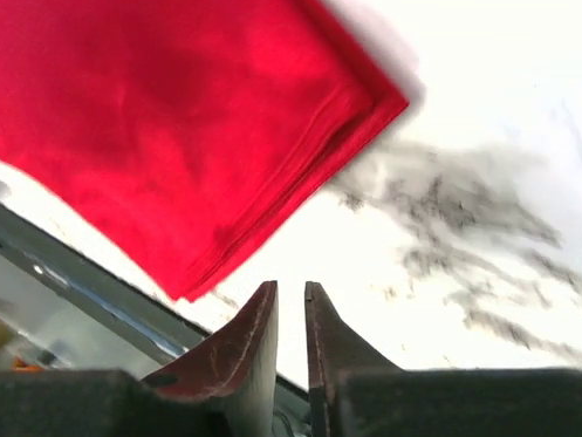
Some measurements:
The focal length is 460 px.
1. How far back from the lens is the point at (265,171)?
Maybe 17.8 centimeters.
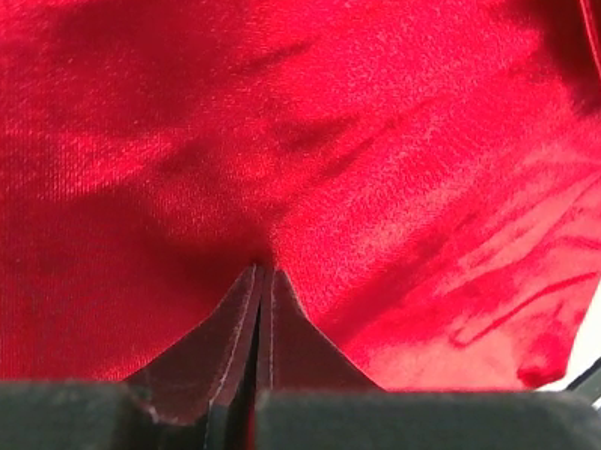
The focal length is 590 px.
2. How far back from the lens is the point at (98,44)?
Maybe 10.2 centimeters.
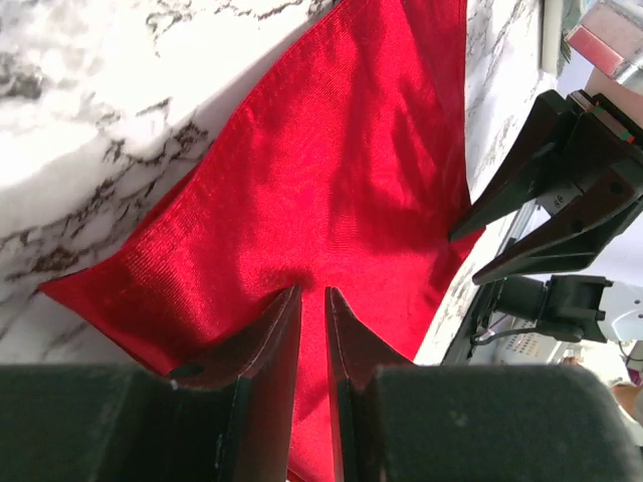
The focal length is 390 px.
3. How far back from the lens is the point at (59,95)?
Maybe 7.3 centimeters.
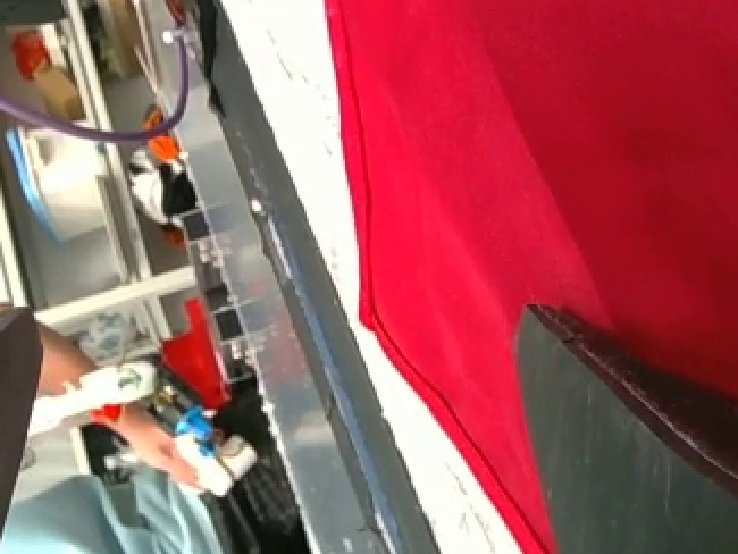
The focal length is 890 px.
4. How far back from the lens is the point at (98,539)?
Maybe 112.7 centimeters.
